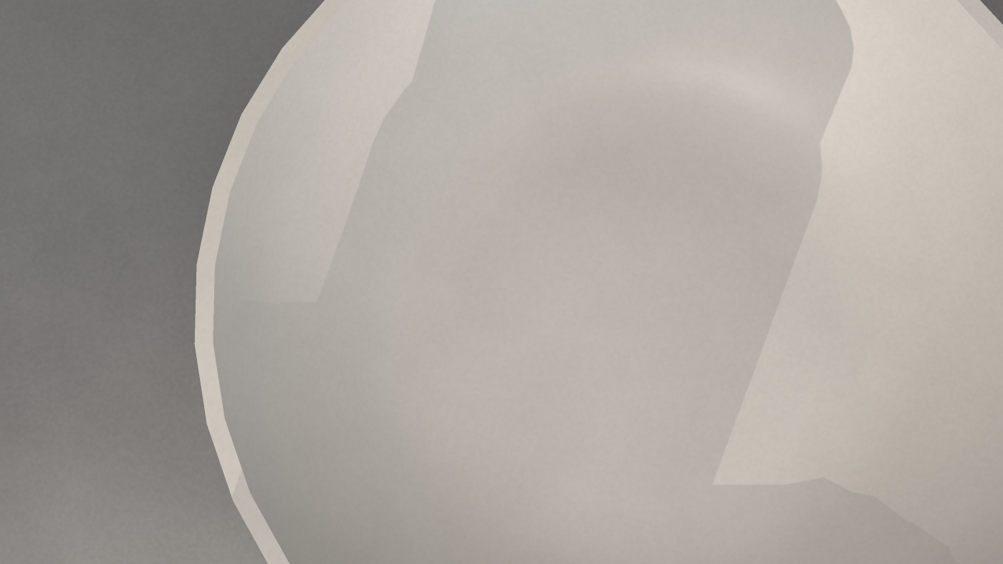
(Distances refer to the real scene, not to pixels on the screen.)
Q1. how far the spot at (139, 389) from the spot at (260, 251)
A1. 3.9 cm

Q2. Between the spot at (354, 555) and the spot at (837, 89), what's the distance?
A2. 11.8 cm

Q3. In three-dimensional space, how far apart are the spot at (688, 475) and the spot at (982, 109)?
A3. 8.1 cm

